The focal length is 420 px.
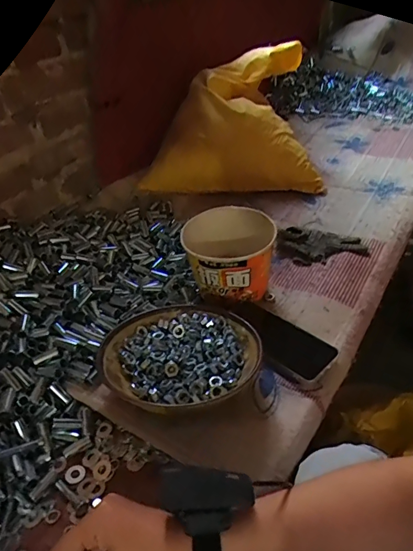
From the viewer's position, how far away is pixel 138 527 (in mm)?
325

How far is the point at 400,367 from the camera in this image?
3.759 feet

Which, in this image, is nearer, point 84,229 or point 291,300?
point 291,300

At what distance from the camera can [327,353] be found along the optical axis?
1.871ft

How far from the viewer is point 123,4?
76.8 centimetres

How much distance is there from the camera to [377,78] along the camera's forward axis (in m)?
1.607

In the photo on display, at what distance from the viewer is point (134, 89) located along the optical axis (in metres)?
0.876

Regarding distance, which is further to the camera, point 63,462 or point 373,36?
point 373,36

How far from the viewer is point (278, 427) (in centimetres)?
47.6

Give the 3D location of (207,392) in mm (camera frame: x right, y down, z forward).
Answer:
(1, 135, 486)

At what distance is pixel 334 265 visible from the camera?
28.17 inches

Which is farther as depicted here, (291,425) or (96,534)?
(291,425)

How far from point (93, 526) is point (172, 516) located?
60mm

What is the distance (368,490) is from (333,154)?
3.130 ft

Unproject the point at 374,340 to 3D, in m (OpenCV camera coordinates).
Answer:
(0.445, 0.173, 1.116)

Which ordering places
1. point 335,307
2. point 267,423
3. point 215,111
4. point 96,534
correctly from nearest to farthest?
1. point 96,534
2. point 267,423
3. point 335,307
4. point 215,111

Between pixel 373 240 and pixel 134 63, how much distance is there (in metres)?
0.582

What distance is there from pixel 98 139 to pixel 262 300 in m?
0.537

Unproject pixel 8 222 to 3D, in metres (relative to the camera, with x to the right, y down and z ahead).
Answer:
(-0.356, -0.095, 0.758)

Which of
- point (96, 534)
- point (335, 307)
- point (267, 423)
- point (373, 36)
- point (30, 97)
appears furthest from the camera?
point (373, 36)

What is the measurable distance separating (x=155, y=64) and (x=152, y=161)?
0.214 metres

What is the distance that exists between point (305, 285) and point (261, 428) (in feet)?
0.916

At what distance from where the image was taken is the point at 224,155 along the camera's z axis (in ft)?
3.093
